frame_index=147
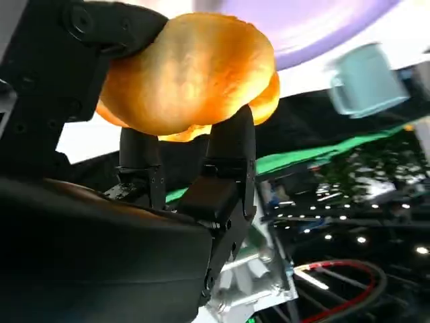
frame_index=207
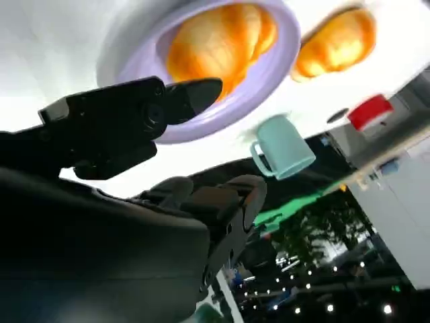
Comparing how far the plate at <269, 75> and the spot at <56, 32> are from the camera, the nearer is the spot at <56, 32>.
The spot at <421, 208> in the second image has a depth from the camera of 1.77 metres.
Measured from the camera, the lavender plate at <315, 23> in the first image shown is 0.29 metres away.
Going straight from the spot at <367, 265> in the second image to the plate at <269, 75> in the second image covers 5.18 metres.
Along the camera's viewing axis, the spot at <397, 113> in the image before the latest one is 0.89 metres out.
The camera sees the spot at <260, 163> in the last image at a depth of 0.46 metres.
